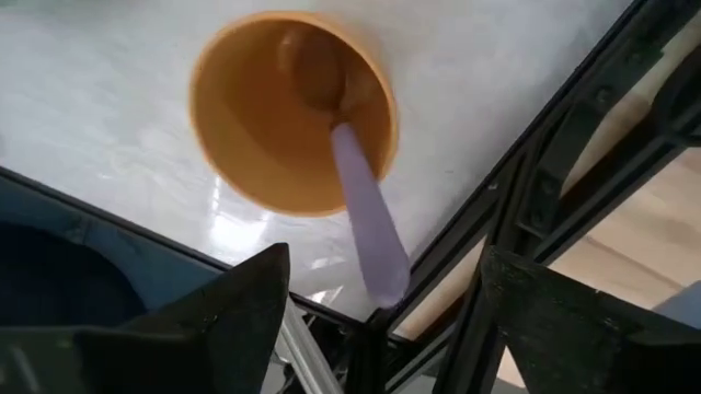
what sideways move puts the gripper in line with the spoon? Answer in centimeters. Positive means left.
3.1
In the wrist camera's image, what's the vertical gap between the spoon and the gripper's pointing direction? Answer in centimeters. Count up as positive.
4.7
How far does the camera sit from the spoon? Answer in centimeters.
21.6
